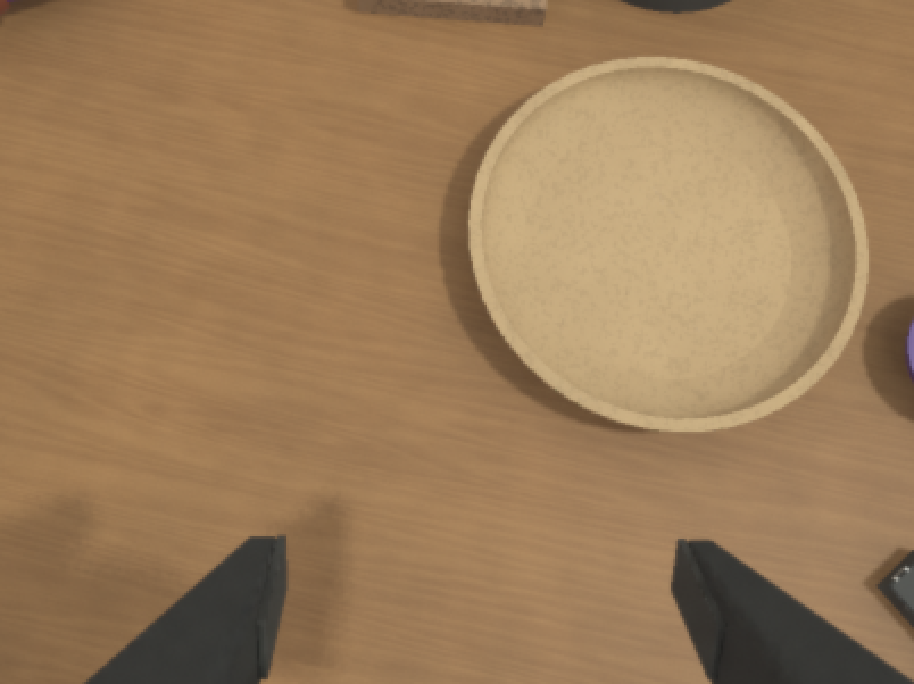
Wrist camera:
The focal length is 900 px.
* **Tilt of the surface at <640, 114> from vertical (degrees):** 67
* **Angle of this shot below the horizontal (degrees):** 75
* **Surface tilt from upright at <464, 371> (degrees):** 90
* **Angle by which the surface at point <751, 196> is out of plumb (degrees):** 90
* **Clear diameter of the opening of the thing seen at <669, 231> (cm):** 14
